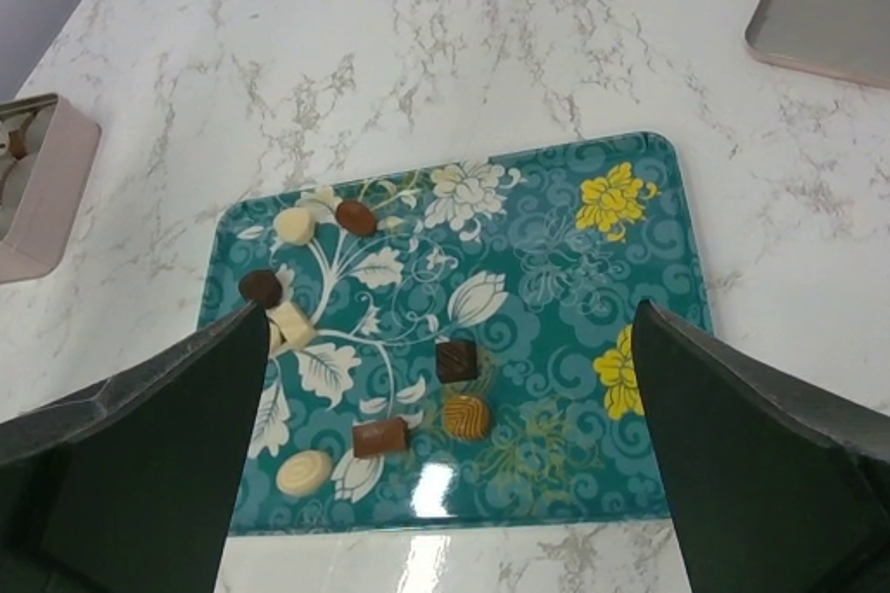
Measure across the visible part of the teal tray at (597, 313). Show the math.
Physical span ≈ 27.0 cm
Edges: (429, 167), (488, 526)
Span in the image = √((488 − 429)² + (526 − 167)²) = 364 px
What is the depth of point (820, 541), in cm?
7.3
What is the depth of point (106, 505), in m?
0.081
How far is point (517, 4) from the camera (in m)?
0.621
